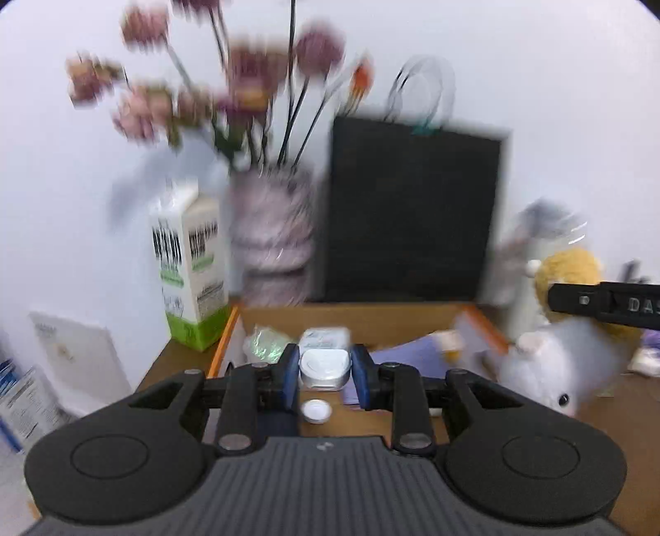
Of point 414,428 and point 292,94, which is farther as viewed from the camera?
point 292,94

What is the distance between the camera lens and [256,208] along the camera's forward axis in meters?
0.395

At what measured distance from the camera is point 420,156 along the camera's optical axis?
0.380 m

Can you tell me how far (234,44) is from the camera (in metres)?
0.236

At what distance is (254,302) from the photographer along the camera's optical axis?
1.566 feet

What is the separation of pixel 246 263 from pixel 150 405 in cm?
36.6

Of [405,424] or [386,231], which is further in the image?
[386,231]

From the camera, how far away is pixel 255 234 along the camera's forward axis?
0.409 meters

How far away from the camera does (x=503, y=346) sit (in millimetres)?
320

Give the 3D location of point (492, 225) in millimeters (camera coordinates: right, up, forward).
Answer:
(237, 72, 394)

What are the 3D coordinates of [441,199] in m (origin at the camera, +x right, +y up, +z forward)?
(0.158, 0.105, 0.396)

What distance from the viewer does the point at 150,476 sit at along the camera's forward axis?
0.042m

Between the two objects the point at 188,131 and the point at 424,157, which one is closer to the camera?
the point at 188,131

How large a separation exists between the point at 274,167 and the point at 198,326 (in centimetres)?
23.3

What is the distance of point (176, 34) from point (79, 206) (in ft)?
1.421

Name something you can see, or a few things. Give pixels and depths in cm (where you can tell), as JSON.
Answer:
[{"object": "purple sheet", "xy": [412, 354], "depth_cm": 38.2}, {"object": "clear wrapped packet", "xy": [264, 342]}, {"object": "milk carton", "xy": [189, 276], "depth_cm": 35.1}, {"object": "white pack", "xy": [324, 337], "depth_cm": 37.6}, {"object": "small white case", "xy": [324, 367]}, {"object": "open cardboard box", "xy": [372, 325], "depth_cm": 40.7}]

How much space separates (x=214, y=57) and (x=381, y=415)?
600 millimetres

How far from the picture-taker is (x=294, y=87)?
0.307 m
